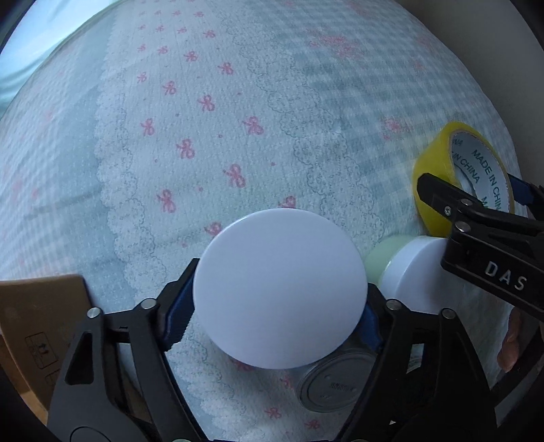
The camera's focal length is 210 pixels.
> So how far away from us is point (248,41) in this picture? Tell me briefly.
Its depth is about 0.155 m.
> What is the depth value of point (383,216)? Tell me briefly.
Approximately 0.135 m.
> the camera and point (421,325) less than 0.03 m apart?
No
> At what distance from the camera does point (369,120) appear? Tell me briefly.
Maybe 0.145 m.
